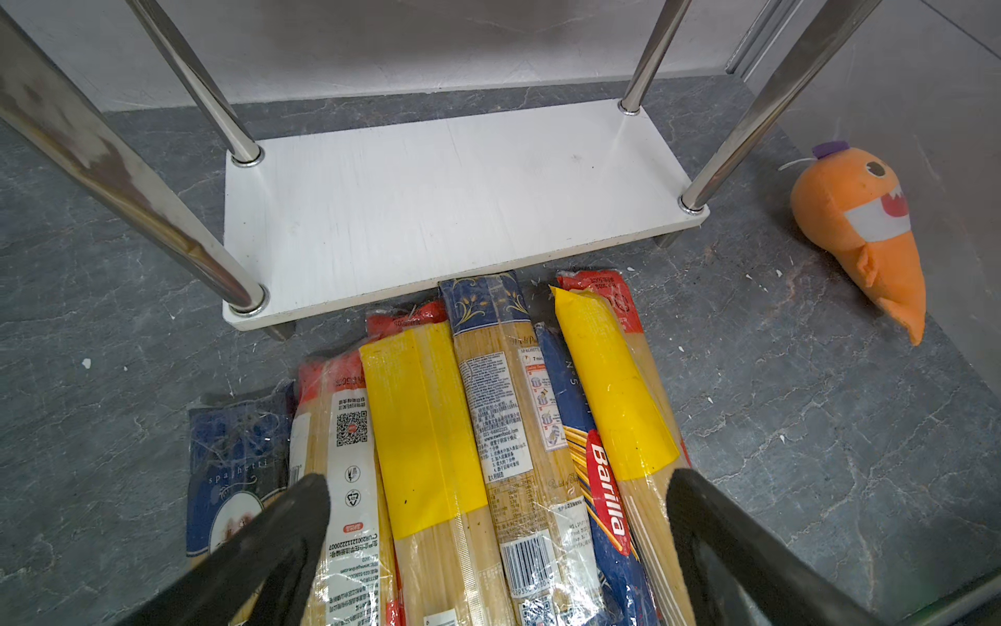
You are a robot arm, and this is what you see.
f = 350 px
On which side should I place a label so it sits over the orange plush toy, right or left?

right

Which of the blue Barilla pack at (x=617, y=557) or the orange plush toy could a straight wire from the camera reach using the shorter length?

the blue Barilla pack

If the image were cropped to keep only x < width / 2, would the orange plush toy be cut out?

yes

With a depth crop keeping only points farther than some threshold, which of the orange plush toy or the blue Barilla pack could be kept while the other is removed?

the orange plush toy

